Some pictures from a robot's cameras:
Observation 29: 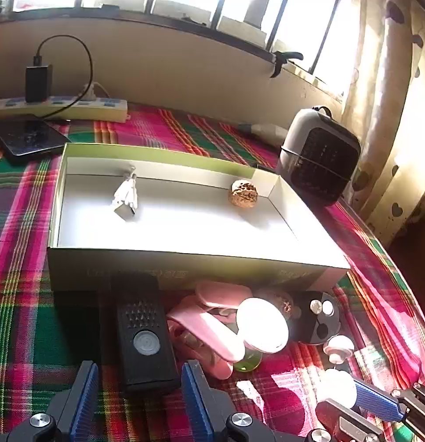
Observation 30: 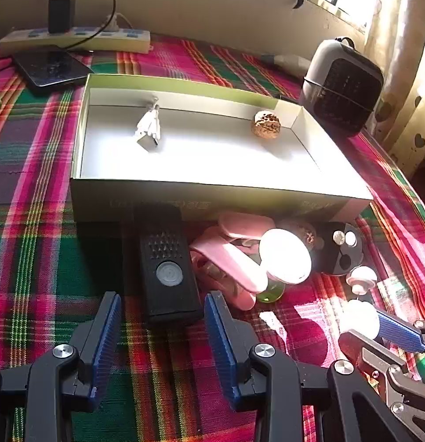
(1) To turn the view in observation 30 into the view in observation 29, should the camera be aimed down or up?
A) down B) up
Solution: B
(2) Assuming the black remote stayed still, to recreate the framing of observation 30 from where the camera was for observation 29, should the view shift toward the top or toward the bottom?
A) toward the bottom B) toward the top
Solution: A
